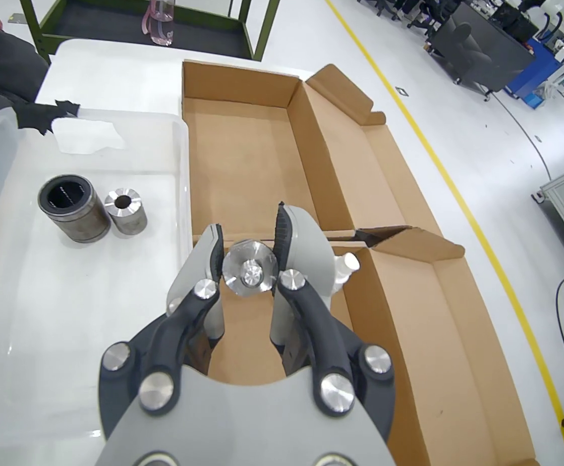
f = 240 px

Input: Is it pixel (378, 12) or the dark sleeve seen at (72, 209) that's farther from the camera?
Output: Looks like pixel (378, 12).
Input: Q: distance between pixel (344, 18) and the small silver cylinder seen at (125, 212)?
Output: ~341.8 centimeters
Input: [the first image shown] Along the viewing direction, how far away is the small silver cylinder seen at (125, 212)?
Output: Approximately 25.3 centimeters.
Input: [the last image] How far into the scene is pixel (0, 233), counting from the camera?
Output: Estimated at 23.8 centimeters.
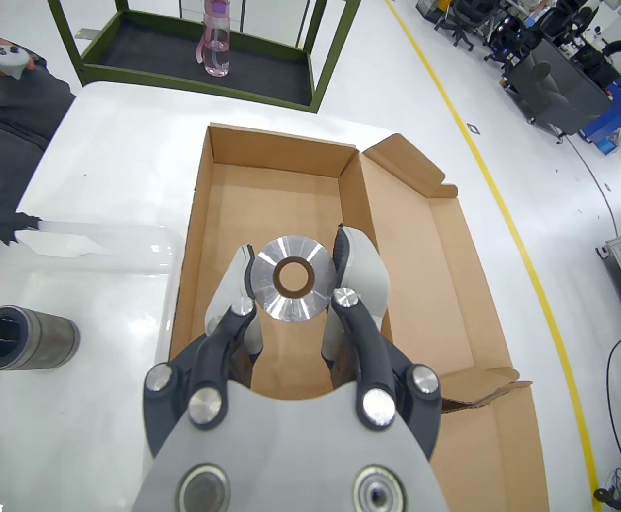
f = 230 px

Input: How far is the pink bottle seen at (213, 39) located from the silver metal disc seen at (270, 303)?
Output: The distance is about 84.2 centimeters.
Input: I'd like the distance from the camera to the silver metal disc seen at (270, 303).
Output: 11.0 centimeters from the camera.
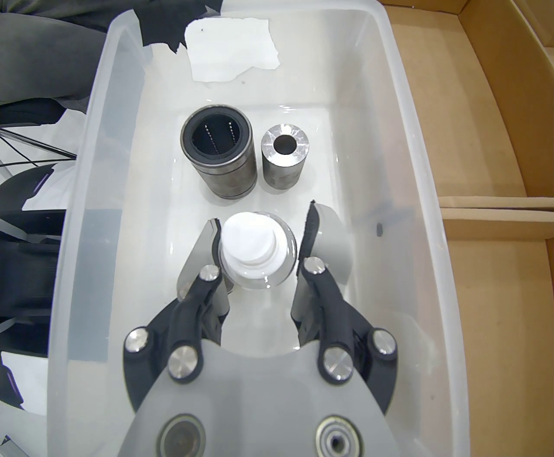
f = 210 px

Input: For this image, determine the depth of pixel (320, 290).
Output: Maybe 7.9 centimeters.
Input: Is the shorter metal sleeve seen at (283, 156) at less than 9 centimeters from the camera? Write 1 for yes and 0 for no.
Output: 0
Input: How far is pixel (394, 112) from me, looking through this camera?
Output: That's 12.4 centimeters.
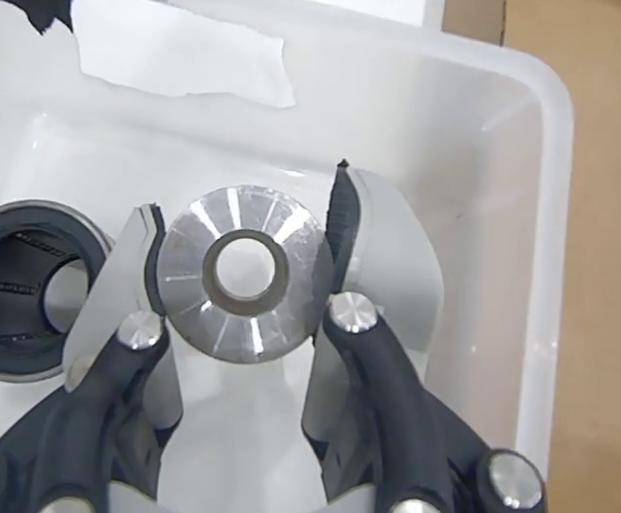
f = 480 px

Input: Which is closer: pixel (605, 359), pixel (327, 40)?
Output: Going with pixel (327, 40).
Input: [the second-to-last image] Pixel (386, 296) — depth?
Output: Somewhere near 13.9 centimeters.
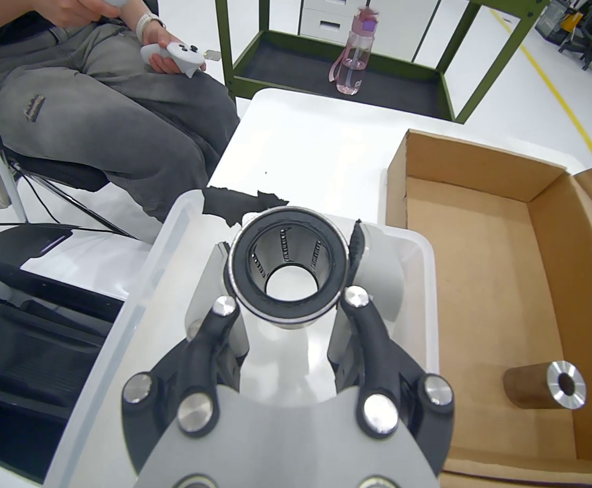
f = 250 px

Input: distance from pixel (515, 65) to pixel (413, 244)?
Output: I get 300.4 centimeters.
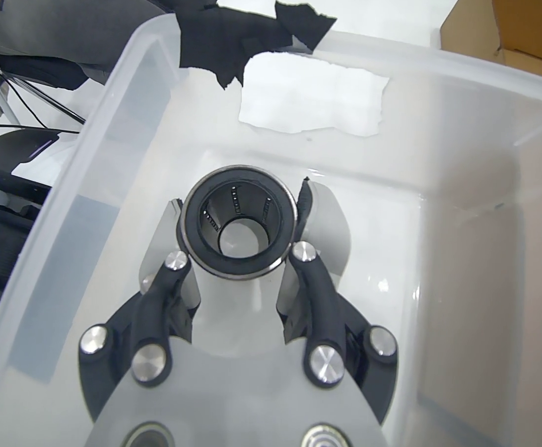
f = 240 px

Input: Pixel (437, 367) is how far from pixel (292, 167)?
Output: Approximately 15.2 centimeters.
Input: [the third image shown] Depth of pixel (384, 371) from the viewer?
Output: That's 6.1 centimeters.
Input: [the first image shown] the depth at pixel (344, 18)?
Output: The depth is 255.6 centimeters.
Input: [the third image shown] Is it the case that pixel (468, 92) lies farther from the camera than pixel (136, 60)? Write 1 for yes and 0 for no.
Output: 1
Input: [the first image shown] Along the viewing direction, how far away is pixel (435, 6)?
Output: Estimated at 306.7 centimeters.
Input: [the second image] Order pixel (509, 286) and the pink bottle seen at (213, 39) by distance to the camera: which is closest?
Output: The pink bottle seen at (213, 39) is nearer the lens.
